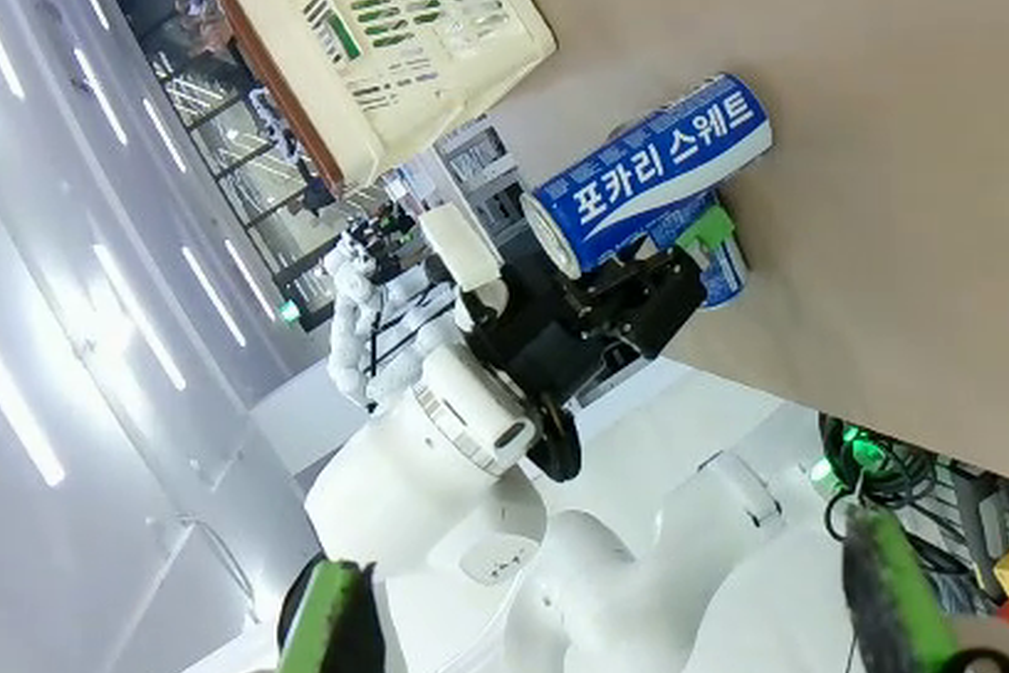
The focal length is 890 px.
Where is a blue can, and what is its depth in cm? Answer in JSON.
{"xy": [696, 142], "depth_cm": 45.7}
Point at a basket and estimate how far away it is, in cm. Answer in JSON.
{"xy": [377, 6], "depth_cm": 63.3}
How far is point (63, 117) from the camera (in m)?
5.315
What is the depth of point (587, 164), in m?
0.453
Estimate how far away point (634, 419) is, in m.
2.004
